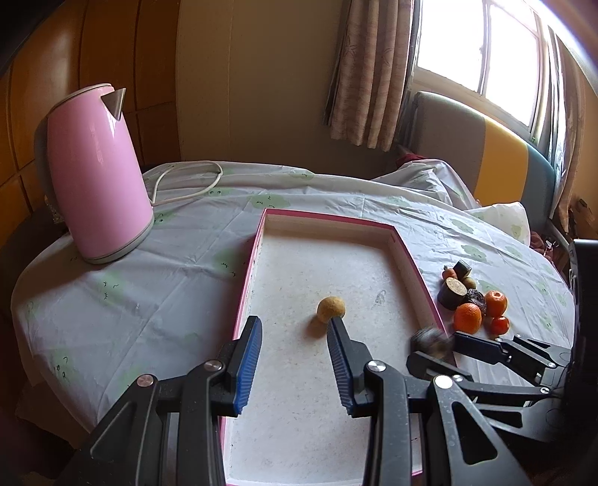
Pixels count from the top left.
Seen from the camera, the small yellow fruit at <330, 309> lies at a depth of 0.199 m.
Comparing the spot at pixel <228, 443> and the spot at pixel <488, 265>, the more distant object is the spot at pixel <488, 265>.
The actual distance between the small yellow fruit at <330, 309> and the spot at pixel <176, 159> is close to 1.717 m.
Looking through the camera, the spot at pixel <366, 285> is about 0.255 m away.
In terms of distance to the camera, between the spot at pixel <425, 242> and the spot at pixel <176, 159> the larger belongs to the spot at pixel <176, 159>.
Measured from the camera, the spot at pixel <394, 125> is 0.870 m away.
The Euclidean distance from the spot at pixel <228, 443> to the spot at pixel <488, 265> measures 0.473 m.
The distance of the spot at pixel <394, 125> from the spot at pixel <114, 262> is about 1.152 m.
